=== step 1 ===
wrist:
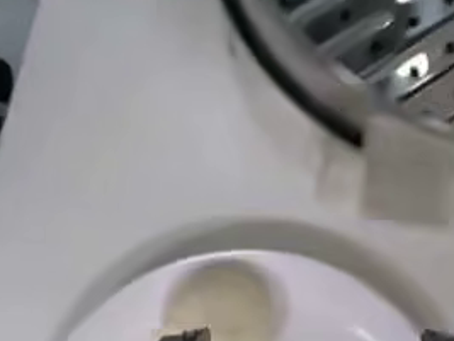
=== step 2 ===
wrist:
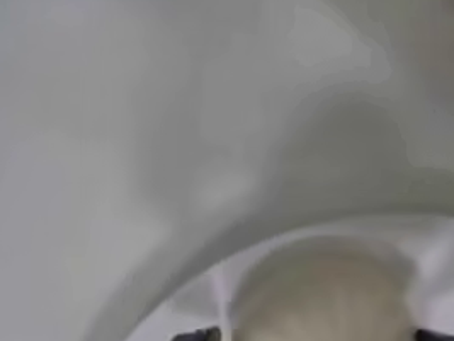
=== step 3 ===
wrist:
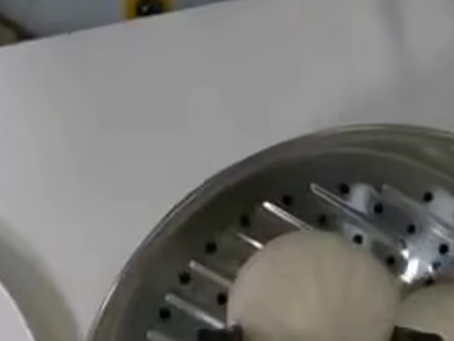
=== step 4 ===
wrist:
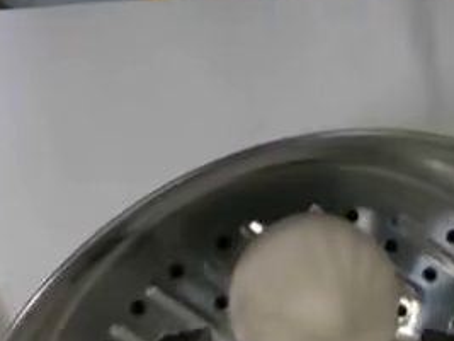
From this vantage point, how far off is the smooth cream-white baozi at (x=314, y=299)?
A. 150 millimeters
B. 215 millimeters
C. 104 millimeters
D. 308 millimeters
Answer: B.
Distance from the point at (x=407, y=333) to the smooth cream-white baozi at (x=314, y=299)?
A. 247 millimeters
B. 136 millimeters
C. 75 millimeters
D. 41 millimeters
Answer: C.
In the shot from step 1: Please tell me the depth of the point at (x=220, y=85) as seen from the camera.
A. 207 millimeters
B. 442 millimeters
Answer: B.
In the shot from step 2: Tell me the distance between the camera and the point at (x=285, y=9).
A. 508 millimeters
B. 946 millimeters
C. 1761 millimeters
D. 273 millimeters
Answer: D.
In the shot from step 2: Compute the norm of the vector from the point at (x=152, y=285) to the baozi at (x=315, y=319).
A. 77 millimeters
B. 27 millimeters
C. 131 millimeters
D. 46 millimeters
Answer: A.
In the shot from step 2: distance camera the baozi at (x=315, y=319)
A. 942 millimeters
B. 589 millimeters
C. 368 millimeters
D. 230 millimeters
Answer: D.
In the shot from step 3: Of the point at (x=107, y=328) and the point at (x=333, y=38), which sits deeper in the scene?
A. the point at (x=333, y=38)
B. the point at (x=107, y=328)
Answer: A.
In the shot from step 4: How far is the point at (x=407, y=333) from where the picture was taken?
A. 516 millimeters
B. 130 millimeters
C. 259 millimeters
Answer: C.
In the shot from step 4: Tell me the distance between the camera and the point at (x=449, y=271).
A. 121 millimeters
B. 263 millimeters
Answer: B.
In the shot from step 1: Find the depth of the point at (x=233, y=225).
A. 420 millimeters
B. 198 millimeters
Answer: A.
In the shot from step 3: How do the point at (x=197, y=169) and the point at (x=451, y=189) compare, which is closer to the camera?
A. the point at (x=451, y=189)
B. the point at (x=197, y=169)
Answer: A.
